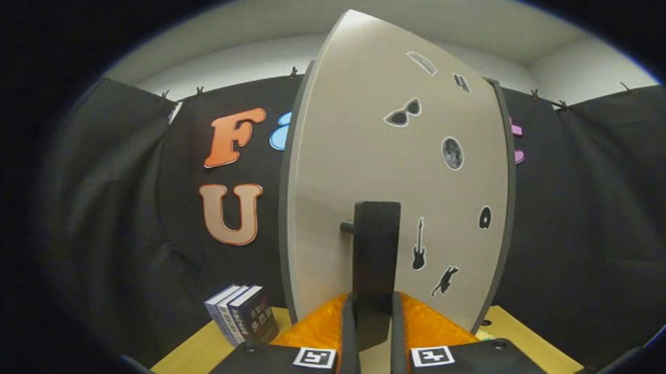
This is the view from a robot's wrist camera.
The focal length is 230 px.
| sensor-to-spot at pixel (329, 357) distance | 7cm |
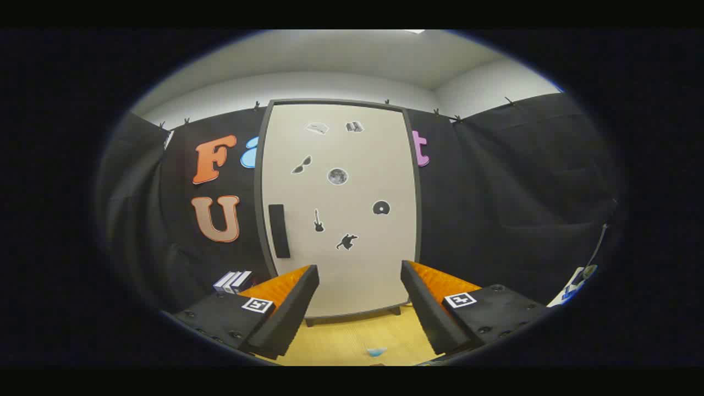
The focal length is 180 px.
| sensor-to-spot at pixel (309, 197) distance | 39cm |
